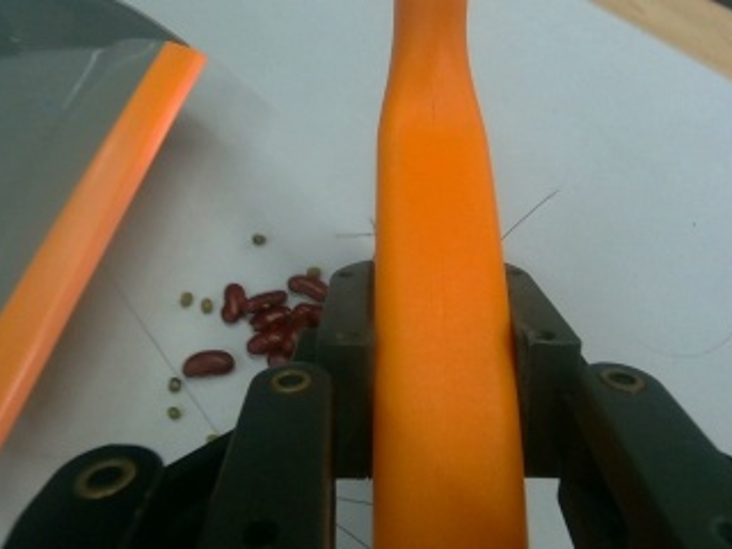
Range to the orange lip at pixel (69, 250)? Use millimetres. About 162 millimetres from the camera.
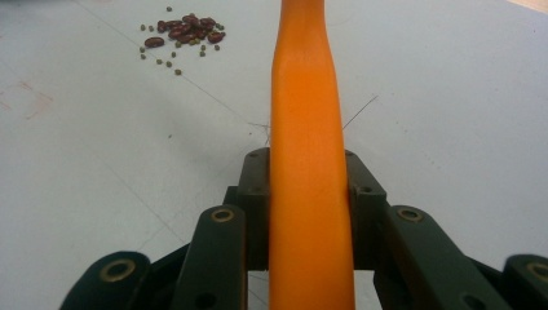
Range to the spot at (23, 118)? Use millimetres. About 217 millimetres from the camera.
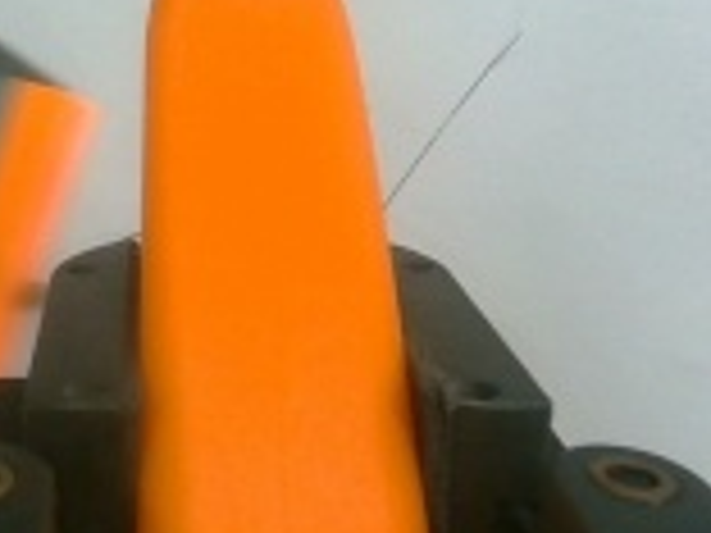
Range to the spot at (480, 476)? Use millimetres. About 80 millimetres from the camera.
